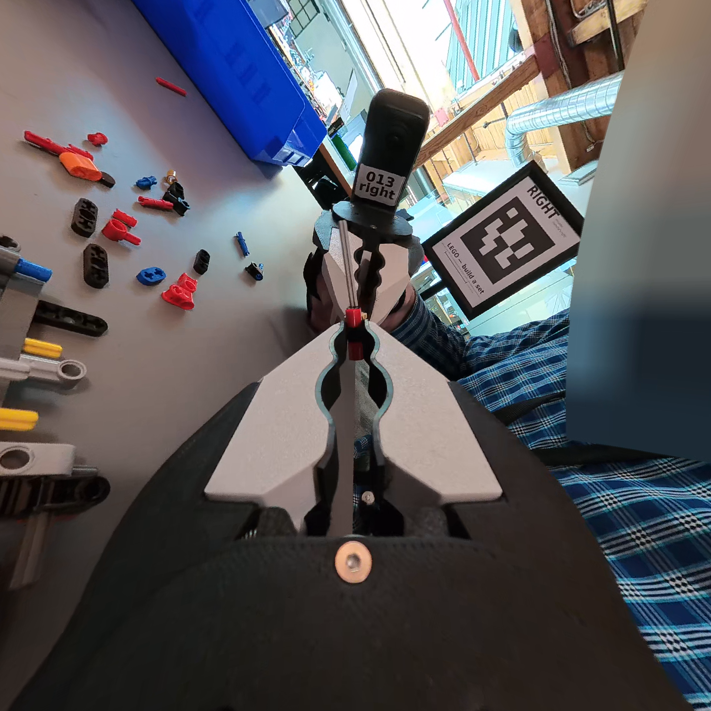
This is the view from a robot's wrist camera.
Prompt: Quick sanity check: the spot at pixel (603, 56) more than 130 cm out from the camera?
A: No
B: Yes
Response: B

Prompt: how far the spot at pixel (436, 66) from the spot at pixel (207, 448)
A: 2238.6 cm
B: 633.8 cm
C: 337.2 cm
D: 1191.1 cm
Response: B

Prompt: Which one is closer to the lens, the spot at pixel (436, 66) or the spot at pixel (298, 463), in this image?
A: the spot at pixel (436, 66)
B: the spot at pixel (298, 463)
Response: B

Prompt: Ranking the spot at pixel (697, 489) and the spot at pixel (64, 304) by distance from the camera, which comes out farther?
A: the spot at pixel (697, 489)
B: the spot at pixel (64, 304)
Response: A

